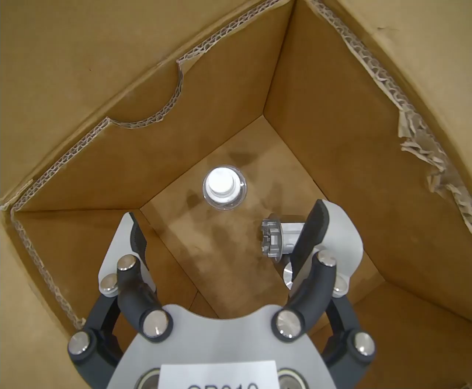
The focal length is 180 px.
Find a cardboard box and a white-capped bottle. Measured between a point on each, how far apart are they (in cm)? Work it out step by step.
Cardboard box: pixel (332, 128), depth: about 15.1 cm
White-capped bottle: pixel (224, 187), depth: about 24.8 cm
Gap across the image: about 10.9 cm
Depth gap = 24.8 - 15.1 = 9.7 cm
Straight-line distance = sqrt(gap across the image^2 + depth gap^2) = sqrt(10.9^2 + 9.7^2) = 14.6 cm
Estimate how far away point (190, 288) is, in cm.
23.6
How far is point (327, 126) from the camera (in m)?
0.154
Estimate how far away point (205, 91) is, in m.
0.133
